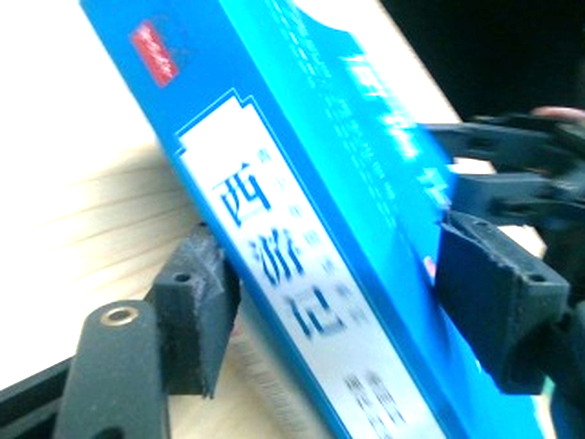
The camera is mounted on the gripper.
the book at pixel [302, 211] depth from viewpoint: 9cm
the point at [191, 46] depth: 7cm
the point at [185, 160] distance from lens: 8cm
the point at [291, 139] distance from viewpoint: 9cm
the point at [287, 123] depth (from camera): 9cm
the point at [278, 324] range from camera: 10cm
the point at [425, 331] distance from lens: 9cm
